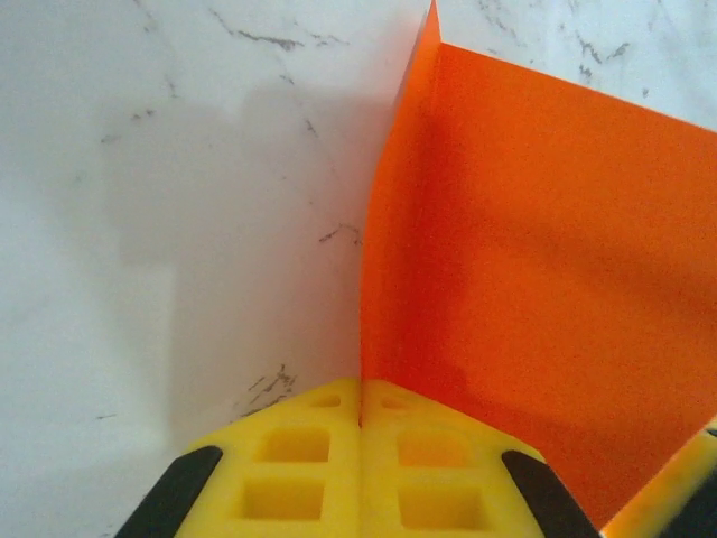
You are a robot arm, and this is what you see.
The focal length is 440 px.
Question: How far back from the lens is the spot at (672, 432)? Answer in a sentence.
Answer: Looking through the camera, the spot at (672, 432) is about 8.7 centimetres away.

Question: What's the depth to the spot at (587, 265)? Answer in a sentence.
Answer: The spot at (587, 265) sits 8.8 centimetres from the camera.

Question: Which is nearer to the camera, would you say: the spot at (140, 131) or the spot at (340, 195)? Answer in a sentence.
Answer: Checking the spot at (140, 131) against the spot at (340, 195), the one with less depth is the spot at (140, 131).

Question: Range to the spot at (345, 419)? Answer in a sentence.
Answer: Relative to the camera, the spot at (345, 419) sits at a depth of 7.2 centimetres.

Question: Where along the depth axis is the spot at (141, 335), counting from the camera? Answer in a sentence.
Answer: As far as I can tell, the spot at (141, 335) is 7.8 centimetres from the camera.

Question: What's the camera's distance to the spot at (212, 455)? Answer in a sentence.
Answer: The z-distance from the camera to the spot at (212, 455) is 6.1 centimetres.

Question: How much distance lies between the spot at (141, 335) and the spot at (340, 195), point to point? Answer in a sentence.
Answer: In the real scene, the spot at (141, 335) and the spot at (340, 195) are separated by 4.8 centimetres, point to point.

Question: What distance separates the spot at (672, 432) from the spot at (345, 419)? Answer in a sentence.
Answer: The segment joining the spot at (672, 432) and the spot at (345, 419) has a length of 6.8 centimetres.

